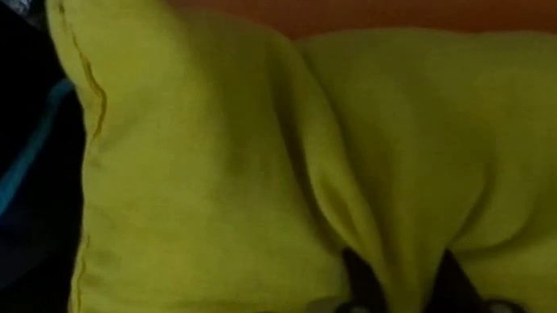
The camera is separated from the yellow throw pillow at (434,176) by 16.2 centimeters.
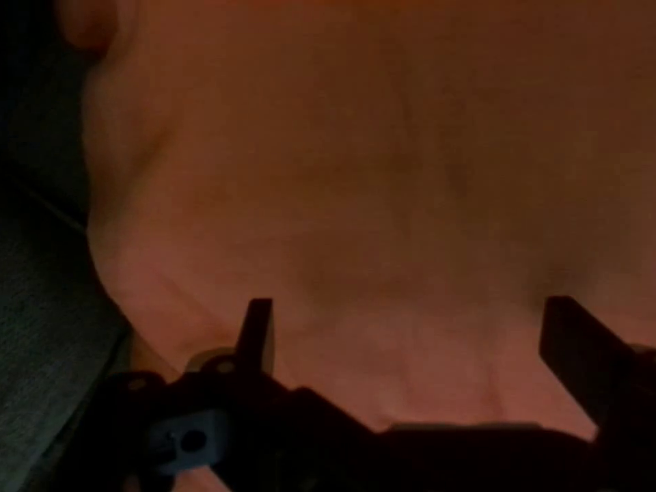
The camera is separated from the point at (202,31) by 15.8 centimeters.
